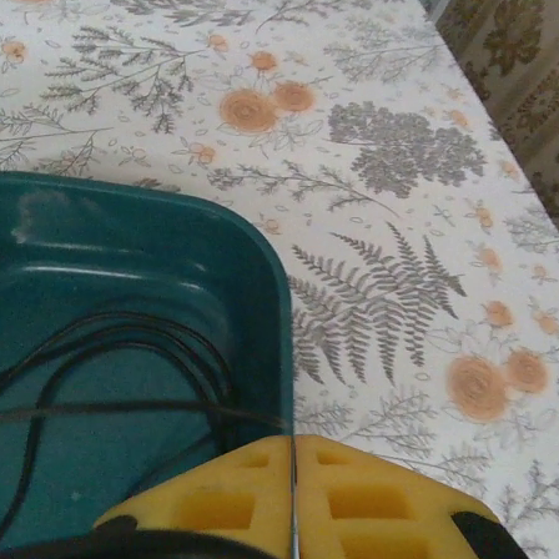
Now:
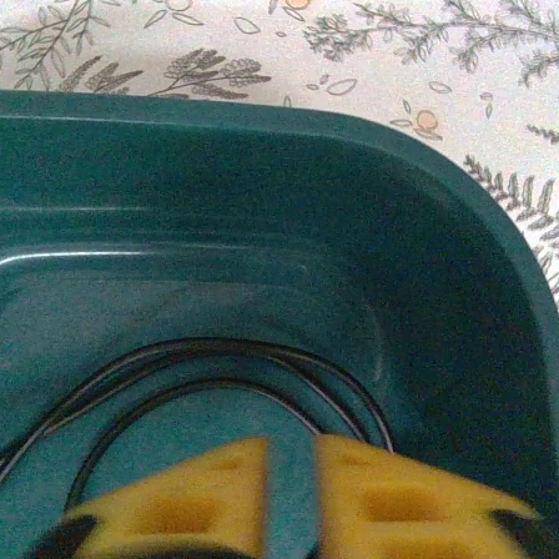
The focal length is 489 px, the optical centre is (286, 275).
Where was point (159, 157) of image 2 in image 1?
[119, 212]
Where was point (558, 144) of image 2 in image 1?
[348, 243]
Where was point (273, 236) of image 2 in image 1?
[175, 268]
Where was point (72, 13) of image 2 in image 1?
[80, 154]
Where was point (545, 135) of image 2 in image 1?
[341, 238]
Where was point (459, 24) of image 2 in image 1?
[295, 178]
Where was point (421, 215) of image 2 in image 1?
[237, 246]
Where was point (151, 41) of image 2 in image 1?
[121, 172]
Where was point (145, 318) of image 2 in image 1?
[98, 309]
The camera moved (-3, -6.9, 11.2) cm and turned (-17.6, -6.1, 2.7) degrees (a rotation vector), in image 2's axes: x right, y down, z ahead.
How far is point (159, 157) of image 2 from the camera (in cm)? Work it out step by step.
Match in image 1: (119, 212)
Lens distortion: small
Corrected for the turn = (119, 212) rotated by (17.6, 6.1, -2.7) degrees = (157, 60)
Shift in y = 60 - 157 = -97 px
Pixels from centre = 60 - 275 = -215 px
Depth = (focal length * move down - pixels from centre * move ahead) / shift = (489 * (-6.9) - (-215) * 11.2) / (-97) = (-3374.1 - (-2408)) / (-97) = -966.1 / (-97) = 10.0 cm
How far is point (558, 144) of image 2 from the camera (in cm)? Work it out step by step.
Match in image 1: (348, 243)
Lens distortion: small
Corrected for the turn = (348, 243) rotated by (17.6, 6.1, -2.7) degrees = (403, 77)
Shift in x = 403 - 558 = -155 px
Pixels from centre = 403 - 286 = 117 px
Depth = (focal length * move right - pixels from centre * move ahead) / shift = (489 * (-3) - 117 * 11.2) / (-155) = (-1467 - 1310.4) / (-155) = -2777.4 / (-155) = 17.9 cm
